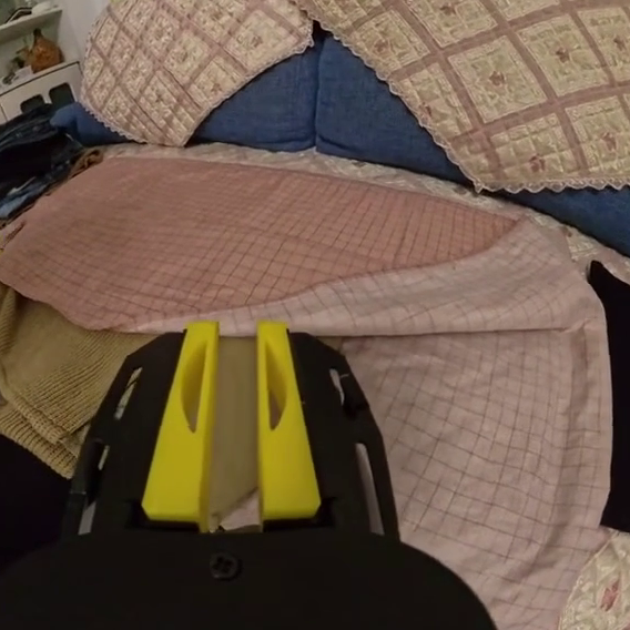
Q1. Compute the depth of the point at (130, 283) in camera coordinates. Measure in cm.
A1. Looks like 33.7 cm.

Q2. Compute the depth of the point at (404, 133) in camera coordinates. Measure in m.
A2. Estimated at 0.510 m.

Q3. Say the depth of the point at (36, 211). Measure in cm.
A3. The depth is 52.8 cm.

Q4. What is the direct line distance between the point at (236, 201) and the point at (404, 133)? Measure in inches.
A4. I'd say 12.9 in.

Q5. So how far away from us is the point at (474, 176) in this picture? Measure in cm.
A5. That's 50.2 cm.

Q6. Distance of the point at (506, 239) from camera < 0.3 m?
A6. No.

